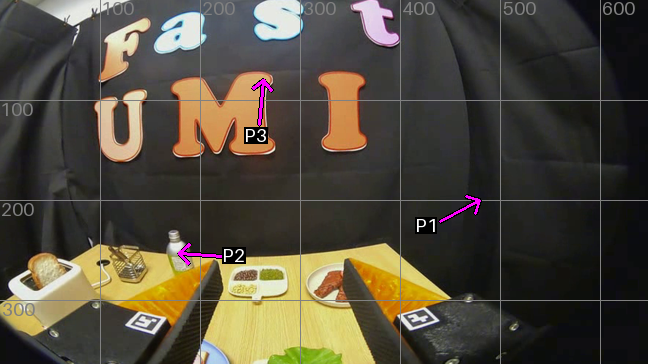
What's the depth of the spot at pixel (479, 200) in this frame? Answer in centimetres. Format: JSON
{"estimate_cm": 86.1}
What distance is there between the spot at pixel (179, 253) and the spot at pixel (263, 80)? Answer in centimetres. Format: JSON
{"estimate_cm": 65.3}
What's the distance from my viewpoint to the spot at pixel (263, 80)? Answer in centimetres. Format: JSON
{"estimate_cm": 71.2}
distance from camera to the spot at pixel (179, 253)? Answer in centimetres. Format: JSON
{"estimate_cm": 48.9}
